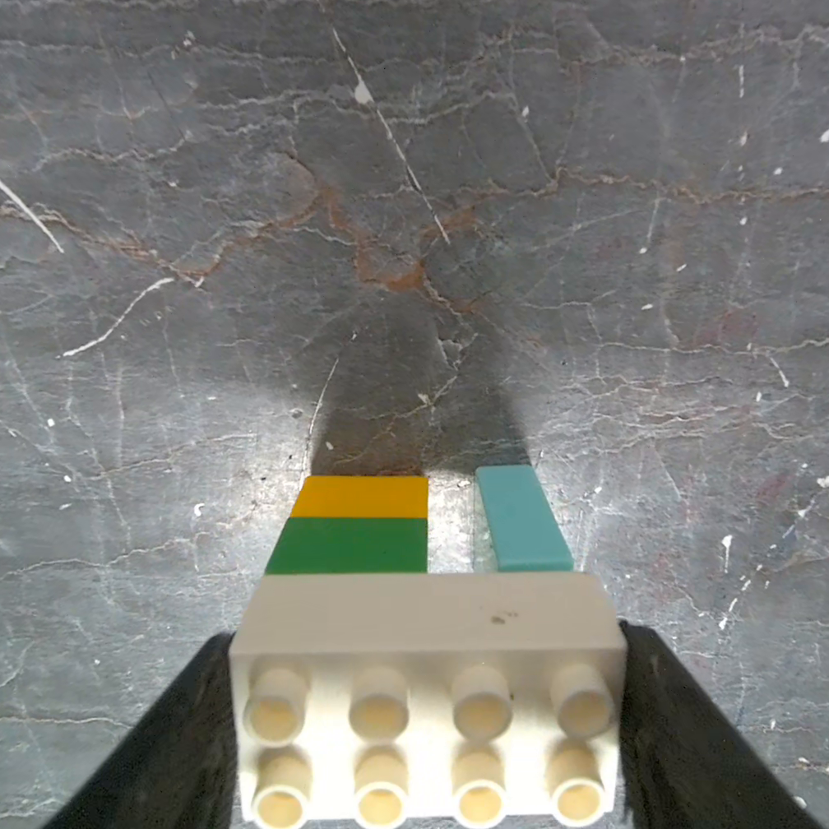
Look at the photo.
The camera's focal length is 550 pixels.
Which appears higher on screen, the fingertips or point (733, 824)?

The fingertips

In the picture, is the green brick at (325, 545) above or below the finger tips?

Above

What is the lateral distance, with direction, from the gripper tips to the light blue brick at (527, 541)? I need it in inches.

Right 0.8 inches

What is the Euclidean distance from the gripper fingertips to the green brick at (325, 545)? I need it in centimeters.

3.2 centimeters

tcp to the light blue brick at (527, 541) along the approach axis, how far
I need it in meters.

0.026 meters

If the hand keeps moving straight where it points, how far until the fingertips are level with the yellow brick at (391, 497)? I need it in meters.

0.043 meters

